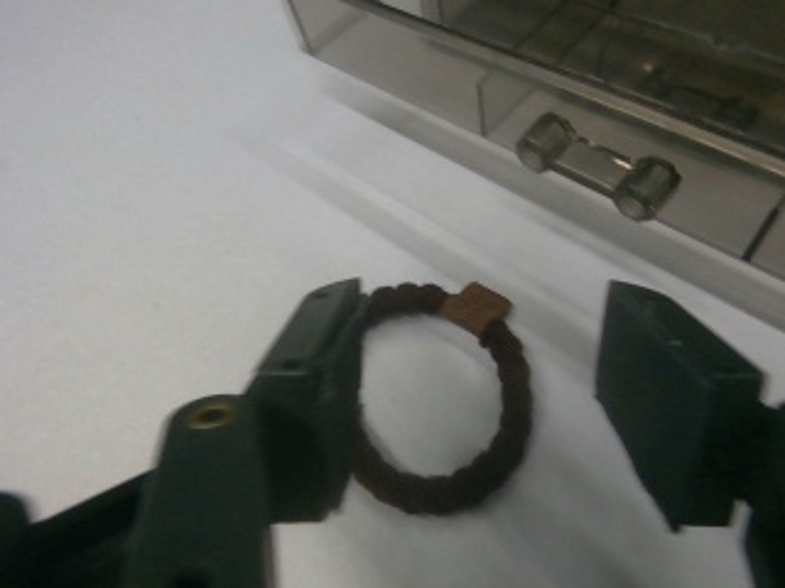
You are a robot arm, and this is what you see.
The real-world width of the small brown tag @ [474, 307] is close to 1.4 centimeters.
